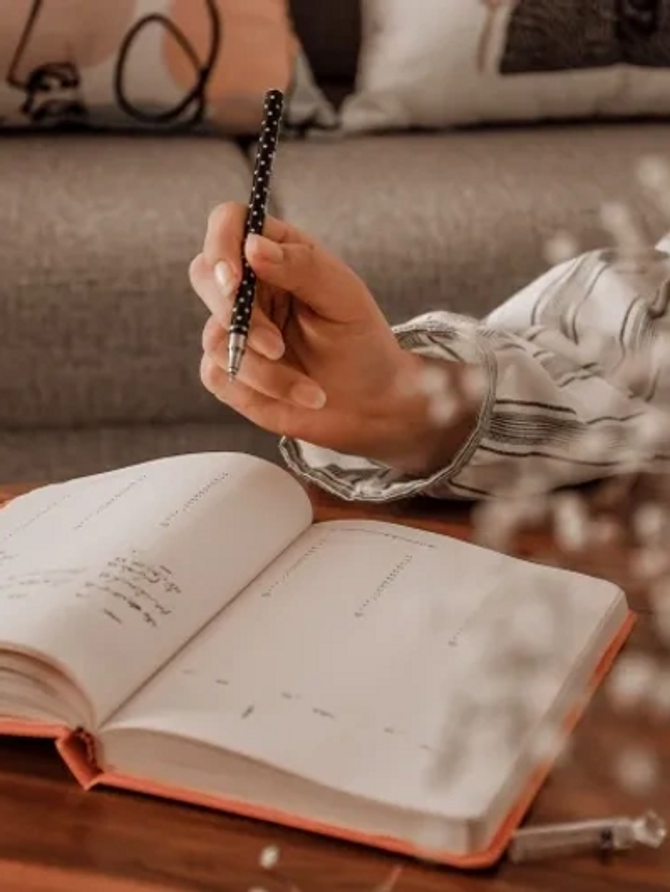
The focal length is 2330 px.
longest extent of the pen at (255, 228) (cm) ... 13.8
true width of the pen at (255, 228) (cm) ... 0.8
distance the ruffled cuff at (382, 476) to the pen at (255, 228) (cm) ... 15.3
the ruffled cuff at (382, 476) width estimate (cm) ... 10.9
